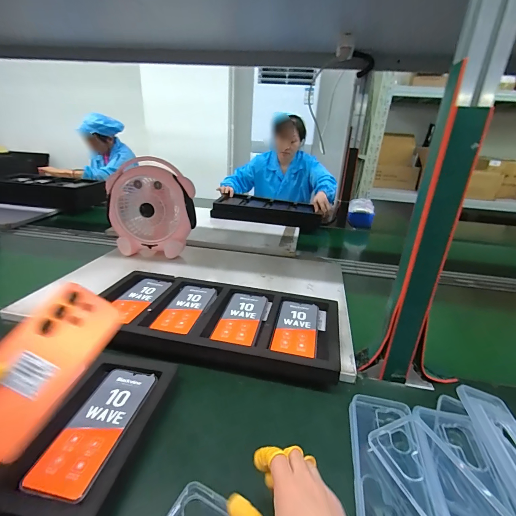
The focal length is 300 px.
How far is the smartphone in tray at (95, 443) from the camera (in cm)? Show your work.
Edge pixels: (143, 373), (45, 495)
Actual size ≈ 20.7 cm
Size in the image = √((143 − 45)² + (495 − 373)²) = 156 px
Depth = focal length × actual size / size in the image = 300 × 20.7 / 156 = 39.8 cm
